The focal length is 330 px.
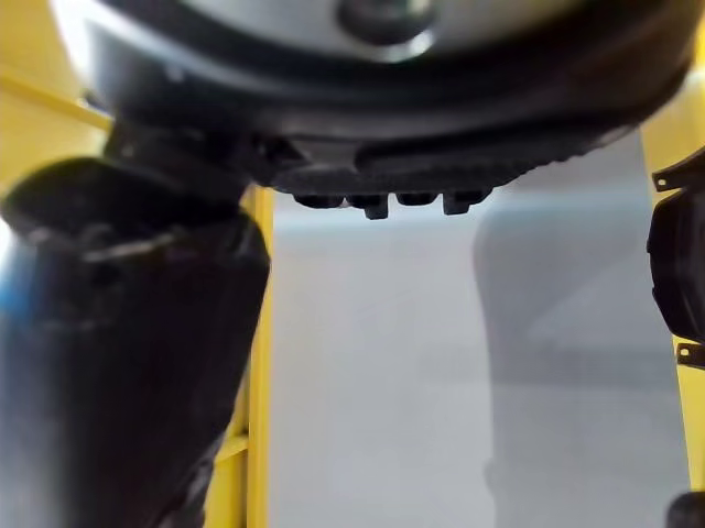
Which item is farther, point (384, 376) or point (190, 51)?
point (384, 376)

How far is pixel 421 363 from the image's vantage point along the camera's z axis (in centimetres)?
71.4

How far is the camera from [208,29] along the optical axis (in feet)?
0.139

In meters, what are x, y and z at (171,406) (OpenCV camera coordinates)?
(-0.029, 0.021, 0.051)

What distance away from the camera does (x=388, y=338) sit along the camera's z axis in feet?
2.410

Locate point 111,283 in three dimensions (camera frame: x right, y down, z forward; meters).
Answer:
(-0.030, 0.002, 0.041)

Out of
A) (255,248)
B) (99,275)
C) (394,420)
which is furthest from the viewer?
(394,420)

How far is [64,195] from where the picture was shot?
0.128 feet

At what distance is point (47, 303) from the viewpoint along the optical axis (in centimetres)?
3.8

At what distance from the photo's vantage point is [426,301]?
0.721 metres

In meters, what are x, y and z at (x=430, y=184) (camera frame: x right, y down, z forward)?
(0.014, -0.017, 0.067)

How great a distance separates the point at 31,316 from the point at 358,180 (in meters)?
0.054

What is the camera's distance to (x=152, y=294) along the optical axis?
45 mm

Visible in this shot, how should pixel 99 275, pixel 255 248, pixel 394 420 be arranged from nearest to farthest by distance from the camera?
1. pixel 99 275
2. pixel 255 248
3. pixel 394 420

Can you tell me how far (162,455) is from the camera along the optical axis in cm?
5.1

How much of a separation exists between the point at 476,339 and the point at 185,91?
73.4 centimetres

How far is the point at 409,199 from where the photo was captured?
115mm

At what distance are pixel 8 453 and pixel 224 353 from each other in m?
0.028

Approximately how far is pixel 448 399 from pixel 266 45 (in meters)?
0.750

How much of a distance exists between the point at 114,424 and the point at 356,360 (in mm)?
728

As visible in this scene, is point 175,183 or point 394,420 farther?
point 394,420

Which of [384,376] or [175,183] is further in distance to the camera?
[384,376]

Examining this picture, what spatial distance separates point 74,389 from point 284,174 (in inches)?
1.72
